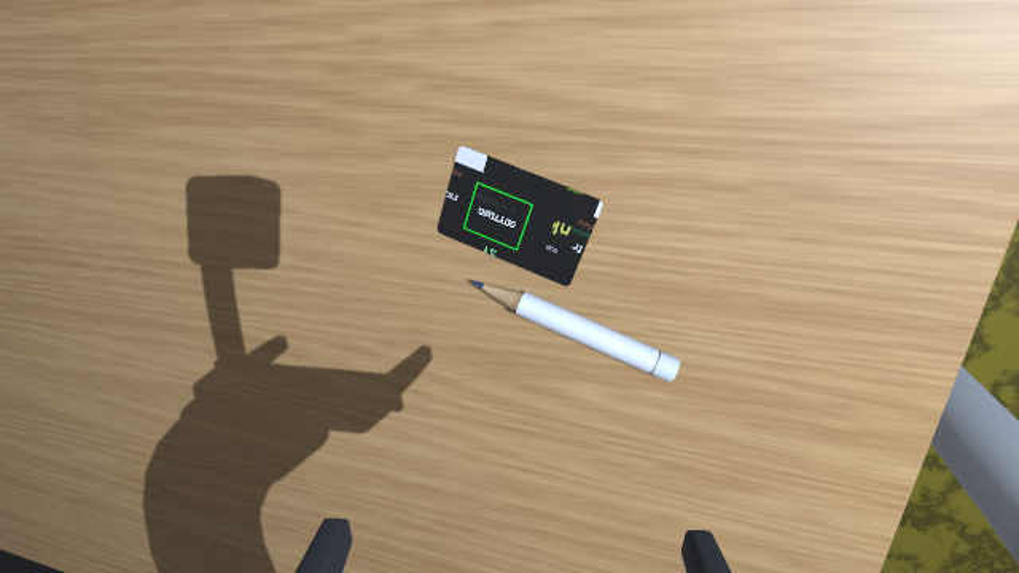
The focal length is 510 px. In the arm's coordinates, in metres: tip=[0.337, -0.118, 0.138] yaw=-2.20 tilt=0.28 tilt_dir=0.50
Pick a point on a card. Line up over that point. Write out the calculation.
Card: pixel (518, 215)
Going straight down, the gripper lands at: (611, 259)
Offset right in the picture ≈ -0.054 m
Offset up in the picture ≈ 0.020 m
Picture right, in the arm's axes = (cos(yaw), sin(yaw)) = (cos(-2.20), sin(-2.20)) = (-0.589, -0.808)
Picture up, in the arm's axes = (-sin(yaw), cos(yaw)) = (0.808, -0.589)
Move = offset right × picture right + offset up × picture up = -0.054 × (-0.589, -0.808) + 0.020 × (0.808, -0.589) = (0.048, 0.032) m
New position = tip + move = (0.337, -0.118) + (0.048, 0.032) = (0.385, -0.086) m
Distance to move = √(0.048² + 0.032²) = 0.058 m
Lined up to begin with (within 0.02 m)? 0.058 ≥ 0.02, so no
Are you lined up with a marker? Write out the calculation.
Marker: pixel (586, 331)
Going straight down, the gripper lands at: (611, 259)
Offset right in the picture ≈ -0.010 m
Offset up in the picture ≈ -0.039 m
Picture right, in the arm's axes = (cos(yaw), sin(yaw)) = (cos(-2.20), sin(-2.20)) = (-0.589, -0.808)
Picture up, in the arm's axes = (-sin(yaw), cos(yaw)) = (0.808, -0.589)
Move = offset right × picture right + offset up × picture up = -0.010 × (-0.589, -0.808) + (-0.039) × (0.808, -0.589) = (-0.026, 0.031) m
New position = tip + move = (0.337, -0.118) + (-0.026, 0.031) = (0.311, -0.087) m
Distance to move = √((-0.026)² + 0.031²) = 0.040 m
Lined up (within 0.02 m)? 0.040 ≥ 0.02, so no
